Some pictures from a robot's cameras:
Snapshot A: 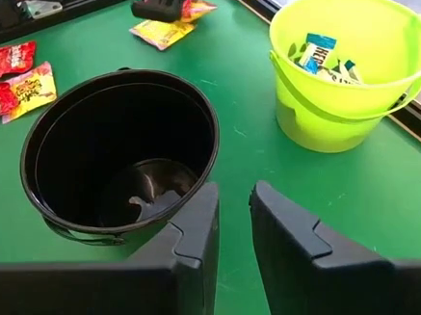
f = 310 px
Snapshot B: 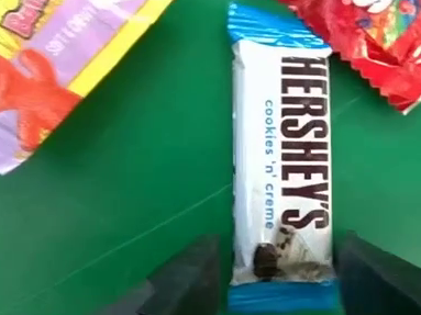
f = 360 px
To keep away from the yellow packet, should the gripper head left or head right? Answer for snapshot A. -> right
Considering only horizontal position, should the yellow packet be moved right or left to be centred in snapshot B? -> right
